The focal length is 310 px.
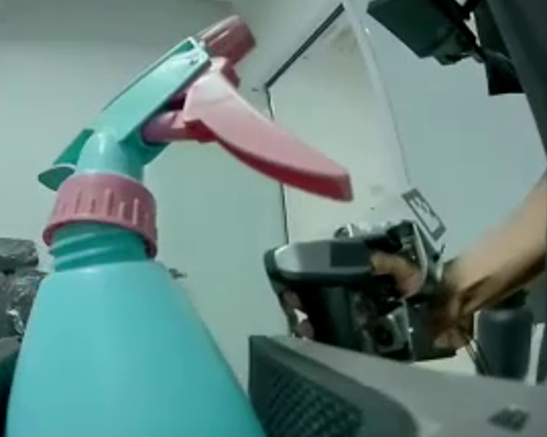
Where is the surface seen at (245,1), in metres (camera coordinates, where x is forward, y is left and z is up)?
(2.569, 0.113, 2.021)

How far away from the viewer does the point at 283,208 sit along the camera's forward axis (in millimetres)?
2397

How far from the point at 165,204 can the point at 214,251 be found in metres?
0.457

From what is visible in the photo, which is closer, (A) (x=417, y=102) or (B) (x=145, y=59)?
(A) (x=417, y=102)

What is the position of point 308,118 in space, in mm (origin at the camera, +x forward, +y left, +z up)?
(2075, -249, 644)

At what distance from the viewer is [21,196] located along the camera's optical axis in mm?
1557

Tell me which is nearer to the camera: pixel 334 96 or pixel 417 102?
pixel 417 102

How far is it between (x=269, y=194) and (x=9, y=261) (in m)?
1.826

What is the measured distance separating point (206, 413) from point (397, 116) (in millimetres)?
1603

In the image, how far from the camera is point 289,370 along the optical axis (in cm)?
8.1

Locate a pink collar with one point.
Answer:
(100,212)

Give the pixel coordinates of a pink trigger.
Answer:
(194, 104)

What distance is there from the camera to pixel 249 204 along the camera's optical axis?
227.5cm

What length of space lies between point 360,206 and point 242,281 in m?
0.922

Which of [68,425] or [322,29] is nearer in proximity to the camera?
[68,425]

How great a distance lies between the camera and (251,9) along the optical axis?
249.0 cm

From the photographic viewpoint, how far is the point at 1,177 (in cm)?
149.1

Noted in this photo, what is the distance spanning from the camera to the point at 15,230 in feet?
4.927

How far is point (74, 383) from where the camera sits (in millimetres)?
52
